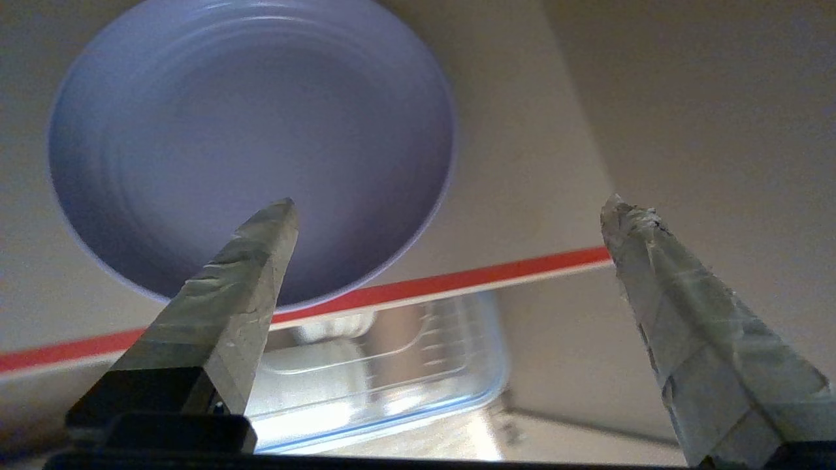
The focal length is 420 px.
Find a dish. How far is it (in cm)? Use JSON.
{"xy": [251, 143], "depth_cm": 23.7}
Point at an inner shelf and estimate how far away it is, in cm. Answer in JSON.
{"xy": [522, 189], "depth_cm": 24.4}
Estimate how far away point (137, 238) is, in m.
0.20
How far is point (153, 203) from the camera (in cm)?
21.2
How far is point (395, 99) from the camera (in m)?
0.24
